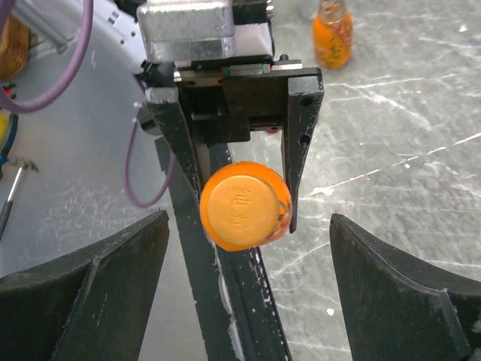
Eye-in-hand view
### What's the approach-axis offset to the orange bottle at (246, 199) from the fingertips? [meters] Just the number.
0.022

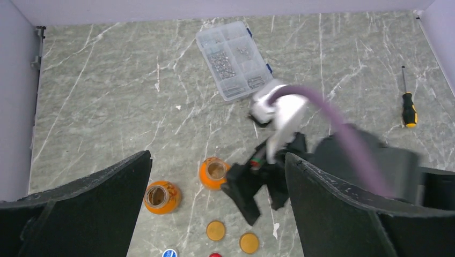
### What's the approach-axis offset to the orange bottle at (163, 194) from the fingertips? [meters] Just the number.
0.096

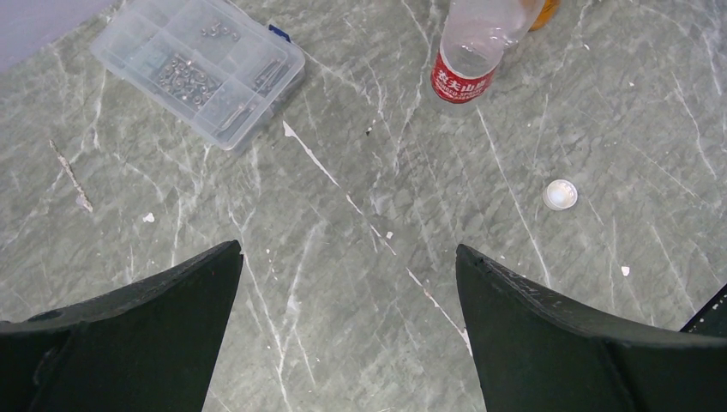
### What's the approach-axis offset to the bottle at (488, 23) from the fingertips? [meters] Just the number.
0.216

